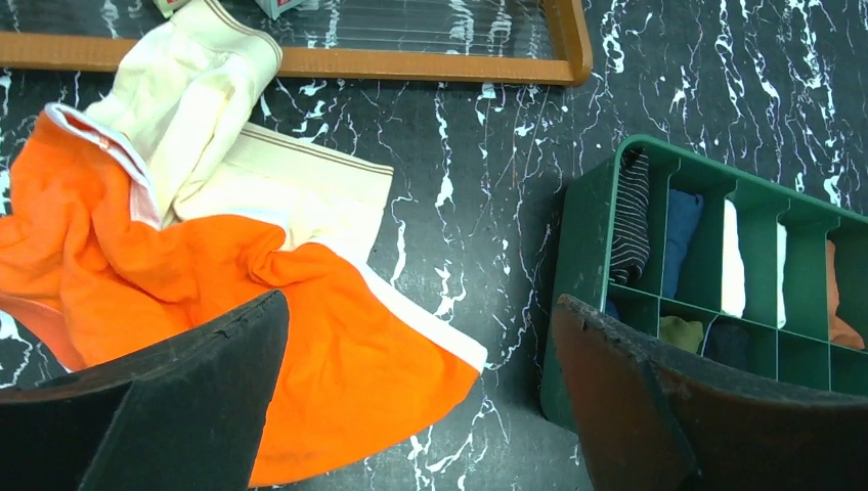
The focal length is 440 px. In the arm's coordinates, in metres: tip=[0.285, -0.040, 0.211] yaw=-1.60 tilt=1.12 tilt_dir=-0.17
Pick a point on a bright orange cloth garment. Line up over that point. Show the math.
Bright orange cloth garment: pixel (381, 368)
Where the gripper would land: (351, 325)
Offset right in the image ~ 0.023 m
Offset up in the image ~ -0.029 m
Image right, in the arm's axes = (cos(yaw), sin(yaw)) = (cos(-1.60), sin(-1.60)) = (-0.029, -1.000)
Image up, in the arm's axes = (-sin(yaw), cos(yaw)) = (1.000, -0.029)
Move = offset right * image right + offset up * image up = 0.023 * (-0.029, -1.000) + (-0.029) * (1.000, -0.029) = (-0.030, -0.022) m
Target = tip + move = (0.285, -0.040) + (-0.030, -0.022) = (0.255, -0.062) m
Distance to move = sqrt((-0.030)**2 + (-0.022)**2) = 0.037 m
Lined up before moving (within 0.02 m)? 0.037 >= 0.02, so no
